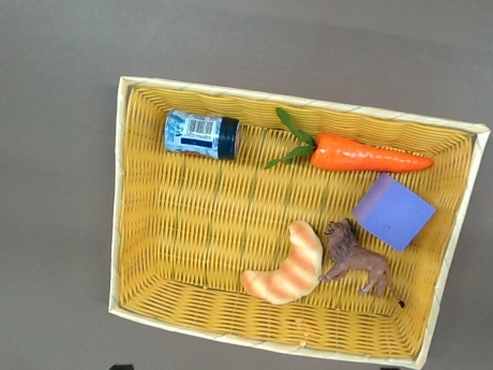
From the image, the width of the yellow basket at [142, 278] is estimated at 38.1 centimeters.
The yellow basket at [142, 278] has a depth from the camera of 53.1 centimeters.
